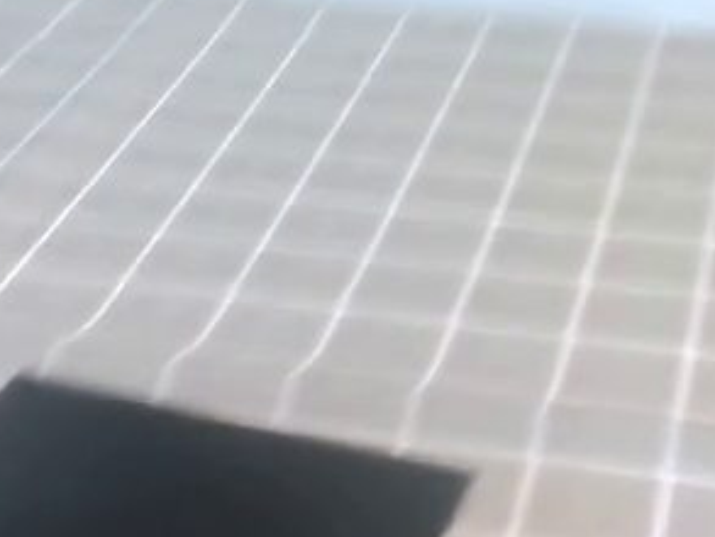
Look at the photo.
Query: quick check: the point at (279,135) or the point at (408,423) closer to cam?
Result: point at (408,423)
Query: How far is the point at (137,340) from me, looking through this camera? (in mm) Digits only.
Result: 623
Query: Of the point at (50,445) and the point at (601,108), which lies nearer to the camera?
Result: point at (50,445)
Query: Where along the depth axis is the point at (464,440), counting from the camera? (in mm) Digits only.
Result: 557
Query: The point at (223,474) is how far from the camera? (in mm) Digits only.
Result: 487
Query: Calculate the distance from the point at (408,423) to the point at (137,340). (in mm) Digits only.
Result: 126
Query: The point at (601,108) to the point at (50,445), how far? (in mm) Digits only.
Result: 368
